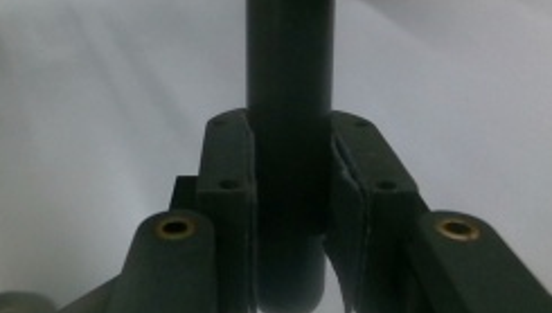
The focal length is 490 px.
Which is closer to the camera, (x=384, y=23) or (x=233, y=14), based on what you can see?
(x=384, y=23)

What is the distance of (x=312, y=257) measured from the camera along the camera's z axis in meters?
0.09

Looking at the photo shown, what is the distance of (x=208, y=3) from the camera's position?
1.035 feet

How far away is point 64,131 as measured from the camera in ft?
0.81

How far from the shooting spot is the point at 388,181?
76 millimetres

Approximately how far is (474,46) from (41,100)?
0.24 metres

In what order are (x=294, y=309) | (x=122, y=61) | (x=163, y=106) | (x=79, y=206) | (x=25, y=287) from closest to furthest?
(x=294, y=309)
(x=25, y=287)
(x=79, y=206)
(x=163, y=106)
(x=122, y=61)

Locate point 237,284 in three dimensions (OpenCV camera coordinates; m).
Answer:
(-0.006, 0.019, 0.074)

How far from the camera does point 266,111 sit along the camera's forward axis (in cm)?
7.9

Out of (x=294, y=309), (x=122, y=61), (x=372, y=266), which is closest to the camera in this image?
(x=372, y=266)

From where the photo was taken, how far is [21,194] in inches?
8.77

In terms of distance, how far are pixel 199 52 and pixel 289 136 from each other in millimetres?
214

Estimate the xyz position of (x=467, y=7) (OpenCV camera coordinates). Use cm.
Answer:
(11.1, -8.7, 28.7)

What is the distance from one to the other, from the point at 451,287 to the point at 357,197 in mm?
21

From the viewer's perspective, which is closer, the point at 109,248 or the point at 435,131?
the point at 109,248

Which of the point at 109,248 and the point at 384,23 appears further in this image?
the point at 384,23

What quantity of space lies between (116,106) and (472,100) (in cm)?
18.0

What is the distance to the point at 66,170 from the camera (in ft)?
0.76

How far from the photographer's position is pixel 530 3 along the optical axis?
0.28 meters

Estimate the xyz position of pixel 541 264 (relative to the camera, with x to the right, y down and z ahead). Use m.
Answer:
(0.094, 0.038, 0.183)

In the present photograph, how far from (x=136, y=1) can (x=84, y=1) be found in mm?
40

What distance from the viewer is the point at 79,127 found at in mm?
249
